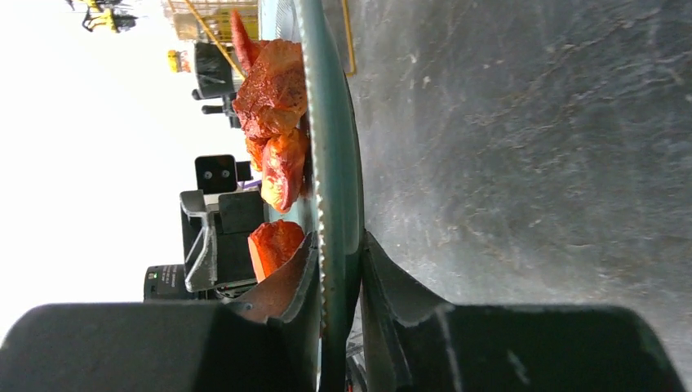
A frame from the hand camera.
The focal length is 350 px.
In camera coordinates, the spot at pixel (192, 285) has a depth of 11 in.
In camera coordinates, the spot at pixel (446, 83) has a depth of 9 in.
In camera coordinates, the spot at pixel (200, 176) has a depth of 15 in.
In camera coordinates, the spot at pixel (335, 178) has a depth of 4 in.
In camera coordinates, the spot at pixel (690, 112) has a depth of 4 in.
